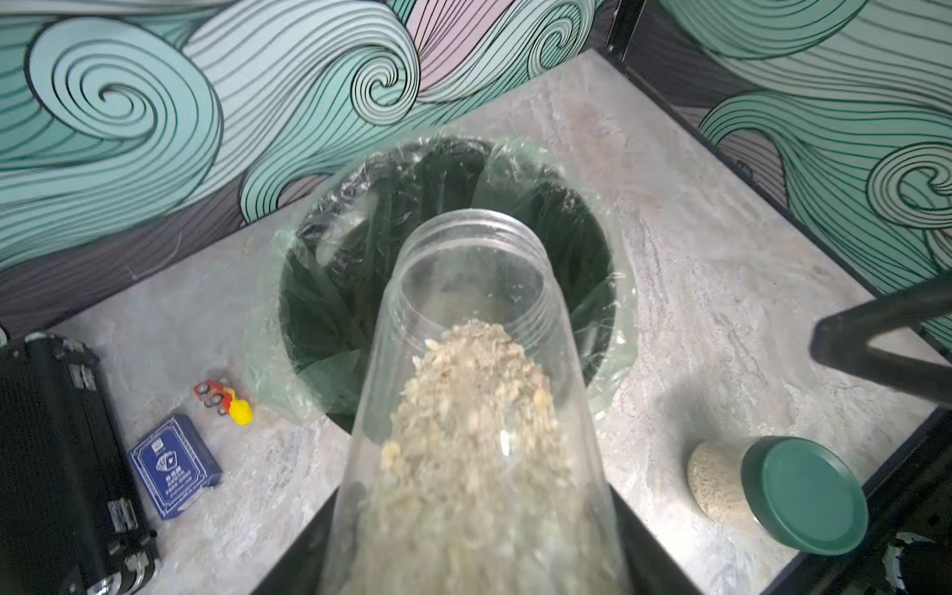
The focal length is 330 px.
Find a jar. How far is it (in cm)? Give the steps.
Location: (771, 486)
Edges: (764, 534), (796, 438)
Size in pixels = sqrt((796 - 764)**2 + (534 - 438)**2) = 101 px
Physical size ~ 8.1 cm
Depth = focal length * physical size / size in pixels = 330 * 8.1 / 101 = 26.5 cm
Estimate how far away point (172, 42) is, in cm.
34.6
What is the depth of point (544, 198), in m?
0.23
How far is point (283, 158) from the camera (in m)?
0.49
